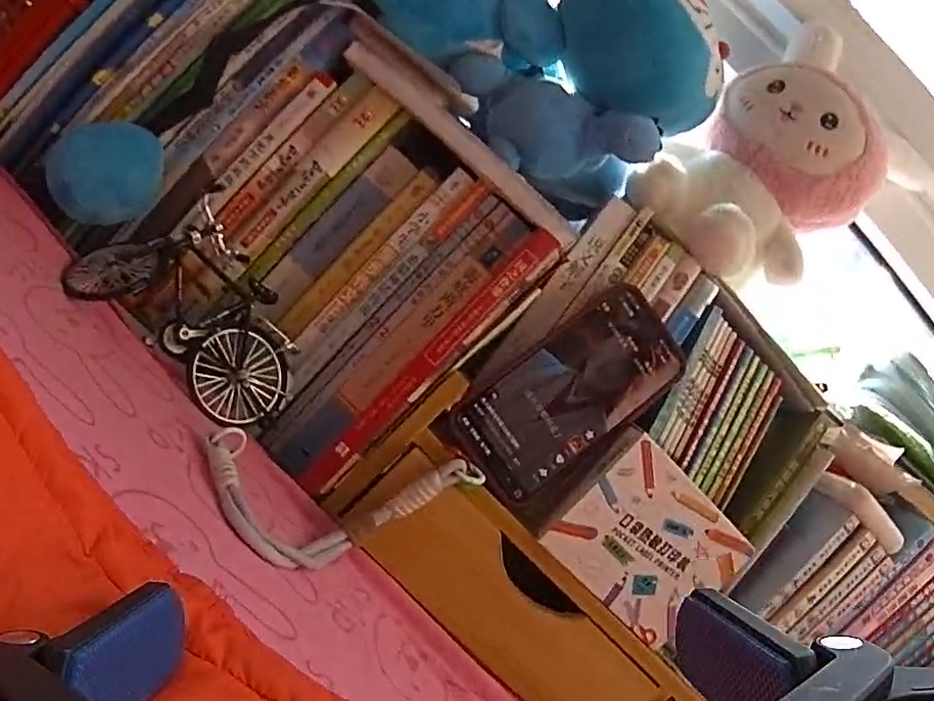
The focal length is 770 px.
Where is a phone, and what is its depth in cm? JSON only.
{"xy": [608, 362], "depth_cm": 50.3}
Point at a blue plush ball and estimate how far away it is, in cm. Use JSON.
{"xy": [102, 173], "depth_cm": 43.2}
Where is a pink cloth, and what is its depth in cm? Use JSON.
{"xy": [346, 625], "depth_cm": 38.9}
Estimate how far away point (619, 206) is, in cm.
52.4
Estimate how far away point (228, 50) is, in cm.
45.0
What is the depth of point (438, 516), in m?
0.467
